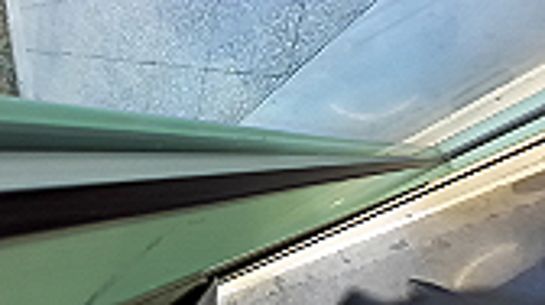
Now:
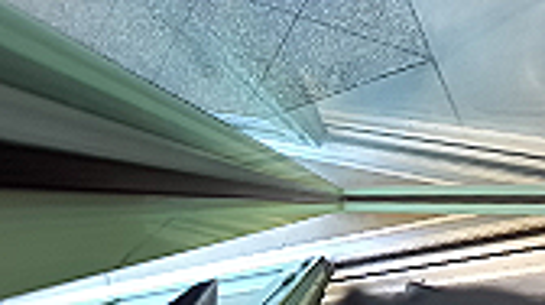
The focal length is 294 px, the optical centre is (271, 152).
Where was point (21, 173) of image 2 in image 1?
on the gripper
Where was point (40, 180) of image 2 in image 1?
on the gripper
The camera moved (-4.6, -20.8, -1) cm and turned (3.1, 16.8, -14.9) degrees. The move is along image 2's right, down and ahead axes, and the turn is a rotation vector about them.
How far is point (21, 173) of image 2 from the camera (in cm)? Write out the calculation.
Match in image 1: it moves with the camera, so can't triangulate
Depth by eye ≈ 10.2 cm
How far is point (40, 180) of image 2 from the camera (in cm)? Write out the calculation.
Match in image 1: it moves with the camera, so can't triangulate
Depth by eye ≈ 10.9 cm
